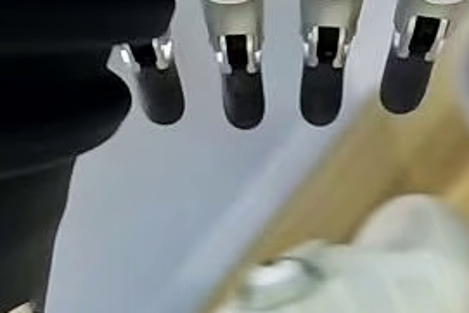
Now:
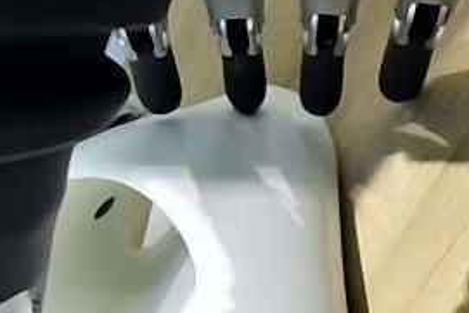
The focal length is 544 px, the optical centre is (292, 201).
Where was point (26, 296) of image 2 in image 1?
on the gripper
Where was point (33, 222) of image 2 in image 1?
on the gripper
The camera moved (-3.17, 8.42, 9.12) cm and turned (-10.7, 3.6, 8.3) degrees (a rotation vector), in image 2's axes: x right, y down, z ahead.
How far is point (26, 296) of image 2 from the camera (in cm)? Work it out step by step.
Same point in image 1: it moves with the camera, so can't triangulate
Depth by eye ≈ 6.9 cm
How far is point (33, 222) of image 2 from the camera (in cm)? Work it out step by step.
Same point in image 1: it moves with the camera, so can't triangulate
Depth by eye ≈ 6.3 cm
